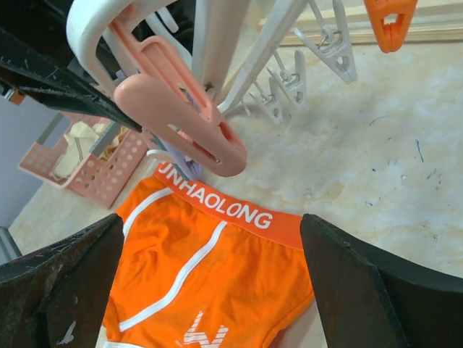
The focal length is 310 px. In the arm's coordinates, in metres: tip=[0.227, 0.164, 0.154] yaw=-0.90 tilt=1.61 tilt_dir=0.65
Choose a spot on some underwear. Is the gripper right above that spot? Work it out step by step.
Underwear: pixel (212, 290)
Where the gripper would land: (318, 311)
Error right in the picture ≈ -0.092 m
Error up in the picture ≈ 0.034 m
Picture right, in the arm's axes = (cos(yaw), sin(yaw)) = (cos(-0.90), sin(-0.90)) = (0.622, -0.783)
Picture up, in the arm's axes = (-sin(yaw), cos(yaw)) = (0.783, 0.622)
Move = error right × picture right + error up × picture up = -0.092 × (0.622, -0.783) + 0.034 × (0.783, 0.622) = (-0.031, 0.093) m
Goal = tip + move = (0.227, 0.164) + (-0.031, 0.093) = (0.196, 0.257) m
Length of the move = √((-0.031)² + 0.093²) = 0.098 m
Lined up (within 0.02 m)? 0.098 ≥ 0.02, so no
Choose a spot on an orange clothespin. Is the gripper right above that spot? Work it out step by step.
Orange clothespin: pixel (391, 32)
Where the gripper would land: (318, 311)
Error right in the picture ≈ 0.104 m
Error up in the picture ≈ 0.064 m
Picture right, in the arm's axes = (cos(yaw), sin(yaw)) = (cos(-0.90), sin(-0.90)) = (0.622, -0.783)
Picture up, in the arm's axes = (-sin(yaw), cos(yaw)) = (0.783, 0.622)
Move = error right × picture right + error up × picture up = 0.104 × (0.622, -0.783) + 0.064 × (0.783, 0.622) = (0.115, -0.042) m
Goal = tip + move = (0.227, 0.164) + (0.115, -0.042) = (0.342, 0.122) m
Length of the move = √(0.115² + (-0.042)²) = 0.122 m
Lined up (within 0.02 m)? 0.122 ≥ 0.02, so no
